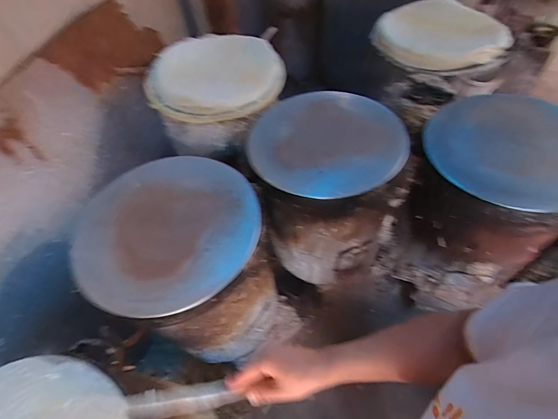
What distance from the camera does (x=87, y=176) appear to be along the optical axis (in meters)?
1.011

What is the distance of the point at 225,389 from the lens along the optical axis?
46.1 cm

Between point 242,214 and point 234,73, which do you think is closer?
point 242,214

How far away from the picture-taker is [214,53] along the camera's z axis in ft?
3.438

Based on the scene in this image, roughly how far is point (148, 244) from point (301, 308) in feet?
3.010

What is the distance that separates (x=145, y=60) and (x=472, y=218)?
1.123 metres

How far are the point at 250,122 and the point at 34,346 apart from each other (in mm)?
801

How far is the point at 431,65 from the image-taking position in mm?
914

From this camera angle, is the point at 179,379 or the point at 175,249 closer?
the point at 175,249

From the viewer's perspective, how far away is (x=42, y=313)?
2.745ft

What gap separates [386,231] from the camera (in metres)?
1.424

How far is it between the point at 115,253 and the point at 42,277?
401mm

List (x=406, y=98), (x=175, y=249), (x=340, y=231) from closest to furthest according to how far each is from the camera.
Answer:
(x=175, y=249) → (x=340, y=231) → (x=406, y=98)

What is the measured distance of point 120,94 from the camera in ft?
3.622

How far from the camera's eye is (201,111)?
89.3cm

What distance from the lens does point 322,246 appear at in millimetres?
872

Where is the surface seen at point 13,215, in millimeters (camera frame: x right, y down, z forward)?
(-657, 16, 800)

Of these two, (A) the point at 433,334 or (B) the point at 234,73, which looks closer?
(A) the point at 433,334

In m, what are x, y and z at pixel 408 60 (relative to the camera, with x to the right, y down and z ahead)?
(0.380, -0.436, 0.945)

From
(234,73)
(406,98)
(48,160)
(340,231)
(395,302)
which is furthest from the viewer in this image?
(395,302)

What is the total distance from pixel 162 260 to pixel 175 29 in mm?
1164

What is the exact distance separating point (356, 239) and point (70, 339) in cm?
82.0

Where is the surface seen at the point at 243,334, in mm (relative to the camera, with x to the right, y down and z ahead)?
(-91, 323, 834)
